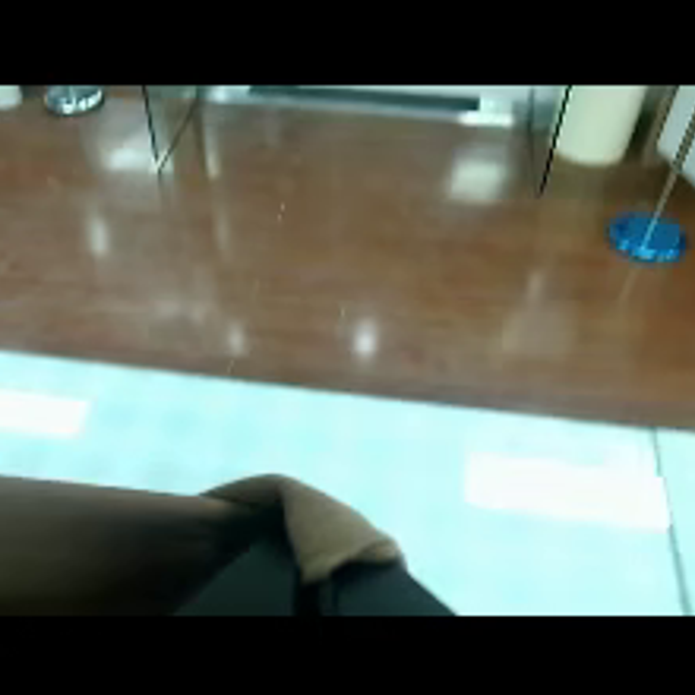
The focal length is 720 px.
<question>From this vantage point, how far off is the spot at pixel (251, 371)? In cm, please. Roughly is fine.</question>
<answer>84</answer>
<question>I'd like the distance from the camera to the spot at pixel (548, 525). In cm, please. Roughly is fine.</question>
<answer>75</answer>
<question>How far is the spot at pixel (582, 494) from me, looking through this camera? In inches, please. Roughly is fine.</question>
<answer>31</answer>
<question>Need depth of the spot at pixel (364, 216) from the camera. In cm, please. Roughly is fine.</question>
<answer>106</answer>
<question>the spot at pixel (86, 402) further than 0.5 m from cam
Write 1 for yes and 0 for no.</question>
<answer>1</answer>
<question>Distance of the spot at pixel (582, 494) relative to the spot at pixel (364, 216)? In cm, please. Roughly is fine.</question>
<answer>50</answer>
